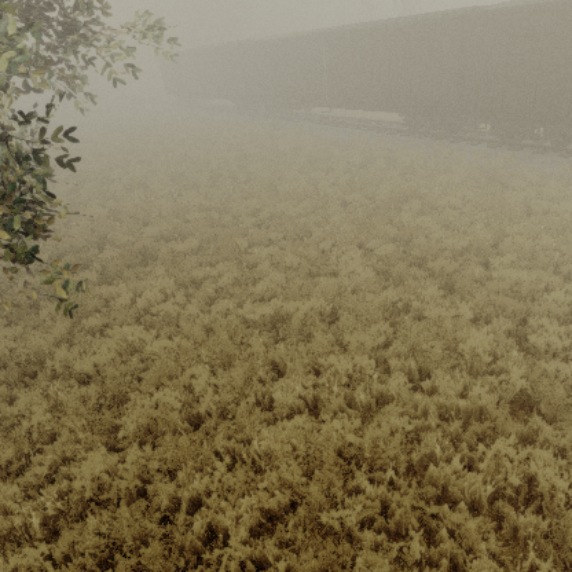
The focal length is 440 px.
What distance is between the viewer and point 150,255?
12.5 meters

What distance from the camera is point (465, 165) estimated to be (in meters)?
16.5

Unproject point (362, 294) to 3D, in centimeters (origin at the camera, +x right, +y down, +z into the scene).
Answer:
(161, 20, 897)

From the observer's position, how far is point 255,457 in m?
5.64

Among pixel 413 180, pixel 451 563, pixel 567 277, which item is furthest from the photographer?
pixel 413 180

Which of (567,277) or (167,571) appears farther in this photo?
(567,277)

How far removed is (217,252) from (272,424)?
6493 mm

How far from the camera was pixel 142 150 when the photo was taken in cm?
2677

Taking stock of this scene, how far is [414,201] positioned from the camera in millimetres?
13088

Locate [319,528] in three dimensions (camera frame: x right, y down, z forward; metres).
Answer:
(0.40, 2.78, 4.87)

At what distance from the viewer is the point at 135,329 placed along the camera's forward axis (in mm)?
8670

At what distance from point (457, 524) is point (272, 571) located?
6.56 ft

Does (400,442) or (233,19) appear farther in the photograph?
(233,19)

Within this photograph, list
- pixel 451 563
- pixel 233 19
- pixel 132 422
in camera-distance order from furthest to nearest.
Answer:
pixel 233 19, pixel 132 422, pixel 451 563

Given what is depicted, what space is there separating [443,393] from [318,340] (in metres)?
2.13

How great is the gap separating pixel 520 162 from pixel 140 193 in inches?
567

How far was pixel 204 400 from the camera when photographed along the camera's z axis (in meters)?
6.58

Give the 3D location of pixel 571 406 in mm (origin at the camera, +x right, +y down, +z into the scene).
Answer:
(3989, 1682, 5630)

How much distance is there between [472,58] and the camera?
1779 cm

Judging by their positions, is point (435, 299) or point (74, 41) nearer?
point (435, 299)

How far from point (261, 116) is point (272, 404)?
103 ft
